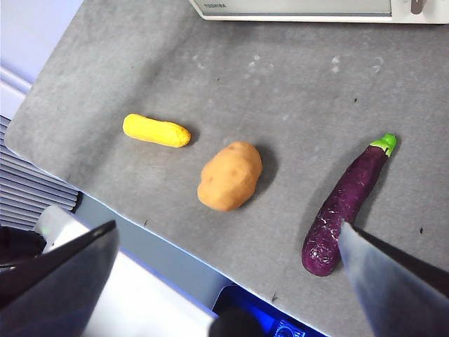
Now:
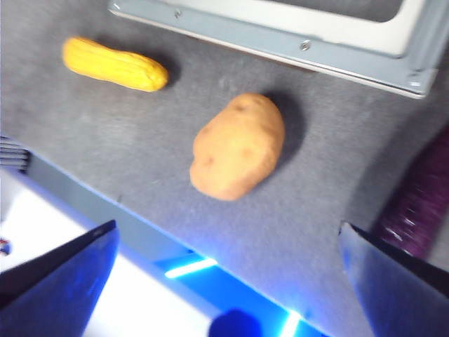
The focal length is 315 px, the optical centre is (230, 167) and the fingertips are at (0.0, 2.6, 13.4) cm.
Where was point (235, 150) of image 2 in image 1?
[226, 171]
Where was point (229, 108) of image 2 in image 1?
[225, 148]
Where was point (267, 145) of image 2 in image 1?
[247, 169]
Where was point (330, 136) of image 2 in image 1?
[292, 172]
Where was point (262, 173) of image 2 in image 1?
[244, 189]
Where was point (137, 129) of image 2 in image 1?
[165, 173]
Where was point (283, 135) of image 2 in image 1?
[261, 168]
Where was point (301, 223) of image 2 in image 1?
[272, 230]
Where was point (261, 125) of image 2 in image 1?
[244, 157]
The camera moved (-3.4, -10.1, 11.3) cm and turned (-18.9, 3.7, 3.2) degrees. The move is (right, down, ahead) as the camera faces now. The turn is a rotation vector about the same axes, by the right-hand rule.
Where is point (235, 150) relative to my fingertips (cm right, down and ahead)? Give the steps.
Same point in image 1: (226, 171)
Lens distortion: small
Corrected for the turn = (226, 171) rotated by (18.9, -3.7, -3.2) degrees = (202, 64)
Shift in y = 64 - 150 = -86 px
Pixels from centre = 64 - 167 = -103 px
Depth = (focal length * move down - pixels from centre * move ahead) / shift = (315 * (-10.1) - (-103) * 11.3) / (-86) = (-3181.5 - (-1163.9)) / (-86) = -2017.6 / (-86) = 23.5 cm
Right of the camera = (x - centre x) * depth / focal length = (235 - 230) * 23.5 / 315 = 0.4 cm
Down from the camera = (y - centre y) * depth / focal length = (150 - 167) * 23.5 / 315 = -1.3 cm
Offset = (right, down, depth) - fingertips = (0.4, -1.3, 23.5) - (0.0, 2.6, 13.4) = (0.4, -3.9, 10.1) cm
Would the fingertips close on that exact spot? no
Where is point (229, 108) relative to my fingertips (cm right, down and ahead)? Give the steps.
Same point in image 1: (225, 148)
Lens distortion: small
Corrected for the turn = (225, 148) rotated by (18.9, -3.7, -3.2) degrees = (199, 38)
Shift in y = 38 - 108 = -70 px
Pixels from centre = 38 - 167 = -129 px
Depth = (focal length * move down - pixels from centre * move ahead) / shift = (315 * (-10.1) - (-129) * 11.3) / (-70) = (-3181.5 - (-1457.7)) / (-70) = -1723.8 / (-70) = 24.6 cm
Right of the camera = (x - centre x) * depth / focal length = (229 - 230) * 24.6 / 315 = -0.1 cm
Down from the camera = (y - centre y) * depth / focal length = (108 - 167) * 24.6 / 315 = -4.6 cm
Offset = (right, down, depth) - fingertips = (-0.1, -4.6, 24.6) - (0.0, 2.6, 13.4) = (-0.1, -7.2, 11.2) cm
Would the fingertips close on that exact spot? no
